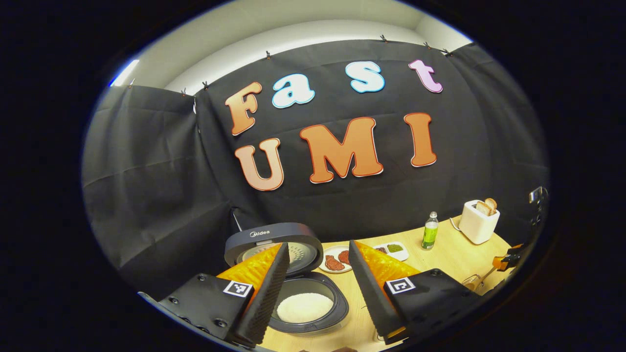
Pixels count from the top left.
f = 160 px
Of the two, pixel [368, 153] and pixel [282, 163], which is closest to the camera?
Pixel [368, 153]

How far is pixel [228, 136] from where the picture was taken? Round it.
~36 in

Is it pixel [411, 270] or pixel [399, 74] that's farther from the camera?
Pixel [399, 74]

